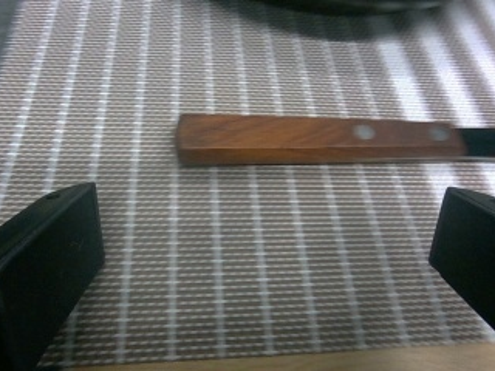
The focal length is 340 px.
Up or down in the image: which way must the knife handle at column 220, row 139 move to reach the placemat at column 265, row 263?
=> down
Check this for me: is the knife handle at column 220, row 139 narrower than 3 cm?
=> yep
